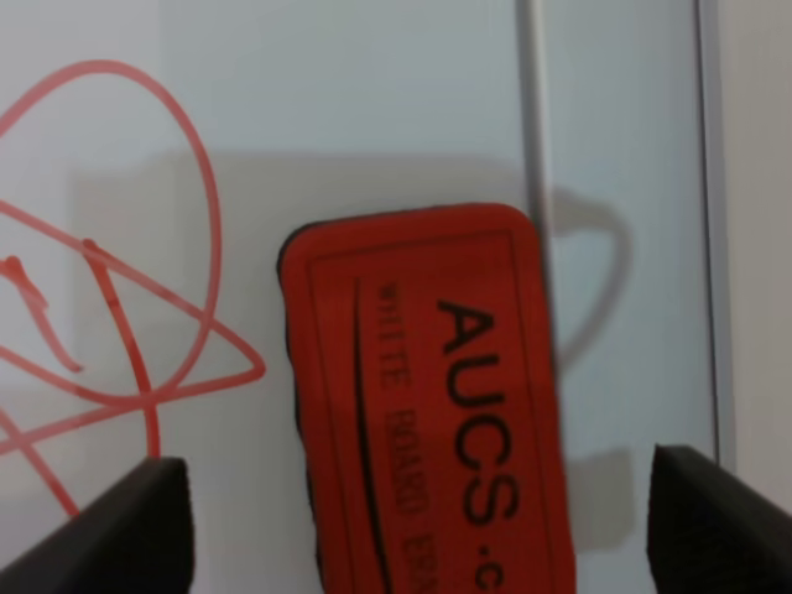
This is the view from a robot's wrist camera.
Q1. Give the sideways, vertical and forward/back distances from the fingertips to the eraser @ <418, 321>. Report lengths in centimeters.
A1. 0.3 right, then 0.6 up, then 5.1 forward

